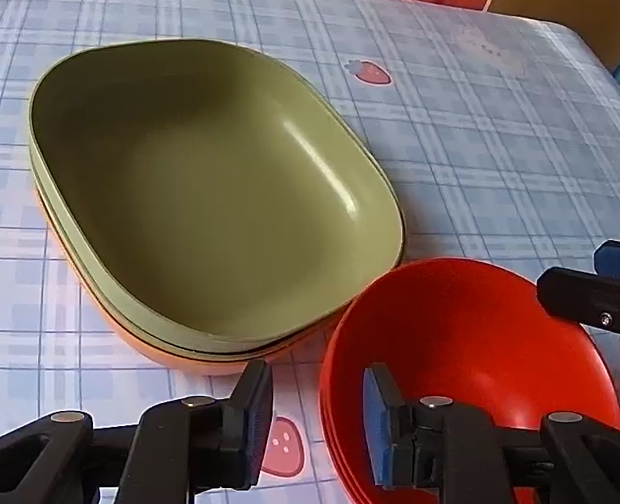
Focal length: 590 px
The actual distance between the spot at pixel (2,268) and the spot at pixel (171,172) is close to 8.6 centimetres.
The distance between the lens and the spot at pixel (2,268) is 21.9 centimetres.
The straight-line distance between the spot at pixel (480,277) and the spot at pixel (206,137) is 14.3 centimetres.
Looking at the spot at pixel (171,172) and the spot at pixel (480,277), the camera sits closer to the spot at pixel (480,277).
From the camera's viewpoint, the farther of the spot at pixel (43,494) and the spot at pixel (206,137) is the spot at pixel (206,137).
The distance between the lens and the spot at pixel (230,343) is 18.3 centimetres.
